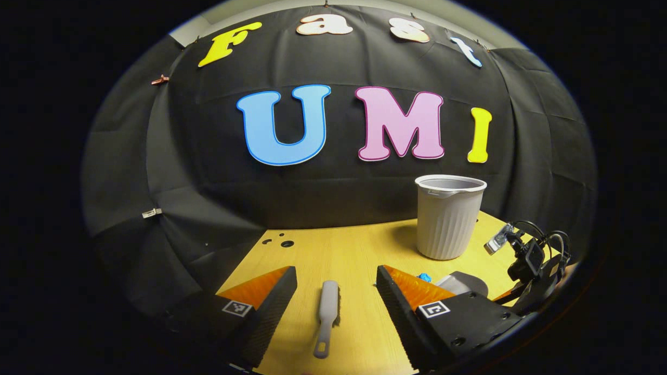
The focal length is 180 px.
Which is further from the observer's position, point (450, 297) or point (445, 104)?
point (445, 104)

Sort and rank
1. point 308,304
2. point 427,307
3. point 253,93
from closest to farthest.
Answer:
point 427,307 < point 308,304 < point 253,93

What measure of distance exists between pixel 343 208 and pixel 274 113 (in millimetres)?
437

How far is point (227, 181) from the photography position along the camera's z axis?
0.553 m

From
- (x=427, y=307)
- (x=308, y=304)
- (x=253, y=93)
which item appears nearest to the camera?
(x=427, y=307)

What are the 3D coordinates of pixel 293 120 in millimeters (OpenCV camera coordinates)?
(-125, -236, 495)

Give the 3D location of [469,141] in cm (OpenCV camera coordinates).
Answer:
(56.2, -21.9, 52.9)

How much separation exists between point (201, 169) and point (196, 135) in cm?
15.7

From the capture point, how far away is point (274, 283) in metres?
0.108

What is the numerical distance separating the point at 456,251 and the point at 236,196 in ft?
2.527

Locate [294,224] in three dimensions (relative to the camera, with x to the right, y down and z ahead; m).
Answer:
(-0.153, 0.164, 0.644)

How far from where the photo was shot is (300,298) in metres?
0.327

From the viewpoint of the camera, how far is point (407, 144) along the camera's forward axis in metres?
0.534

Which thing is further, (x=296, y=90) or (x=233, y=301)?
(x=296, y=90)

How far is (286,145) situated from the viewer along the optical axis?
514mm

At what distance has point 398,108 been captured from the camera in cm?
49.2

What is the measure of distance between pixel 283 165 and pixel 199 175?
1.222ft

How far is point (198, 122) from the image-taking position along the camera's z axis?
0.468m

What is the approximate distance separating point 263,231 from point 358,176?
0.456 m

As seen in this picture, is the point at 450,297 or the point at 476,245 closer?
the point at 450,297

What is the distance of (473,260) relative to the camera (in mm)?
350

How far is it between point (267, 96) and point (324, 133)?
0.780ft

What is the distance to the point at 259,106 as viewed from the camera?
0.465 m
